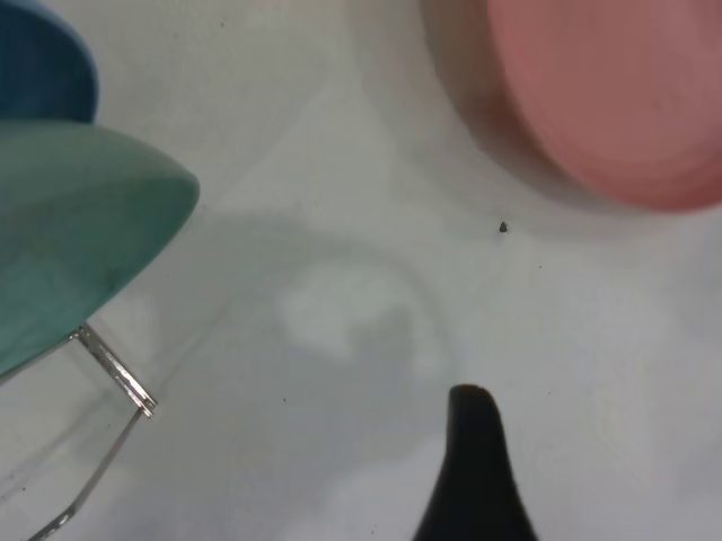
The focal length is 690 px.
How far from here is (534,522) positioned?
314 millimetres

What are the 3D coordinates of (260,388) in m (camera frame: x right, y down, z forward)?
(-0.045, 0.045, 0.284)

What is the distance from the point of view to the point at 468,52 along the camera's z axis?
31.2 cm

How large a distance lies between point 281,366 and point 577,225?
0.497 ft

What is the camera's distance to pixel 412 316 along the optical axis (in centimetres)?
30.2

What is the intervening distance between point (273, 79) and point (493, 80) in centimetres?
10.0

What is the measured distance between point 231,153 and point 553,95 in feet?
0.480

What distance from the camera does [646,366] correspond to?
332 mm

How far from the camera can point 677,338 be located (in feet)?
1.104

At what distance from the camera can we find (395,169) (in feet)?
0.990

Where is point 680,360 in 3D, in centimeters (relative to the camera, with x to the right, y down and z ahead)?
(15.0, 3.9, 33.6)

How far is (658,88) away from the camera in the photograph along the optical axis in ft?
1.078

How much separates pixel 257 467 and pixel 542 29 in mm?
227

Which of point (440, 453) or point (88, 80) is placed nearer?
point (88, 80)

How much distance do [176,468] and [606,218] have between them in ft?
0.725

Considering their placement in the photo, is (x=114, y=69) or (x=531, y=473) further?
(x=531, y=473)

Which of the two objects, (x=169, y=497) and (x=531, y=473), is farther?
(x=531, y=473)

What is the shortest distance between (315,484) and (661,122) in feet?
0.754

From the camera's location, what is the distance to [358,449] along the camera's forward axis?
0.294 metres

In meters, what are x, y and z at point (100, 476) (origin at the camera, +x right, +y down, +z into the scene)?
(-0.102, 0.076, 0.267)

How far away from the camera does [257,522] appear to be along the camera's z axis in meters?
0.282
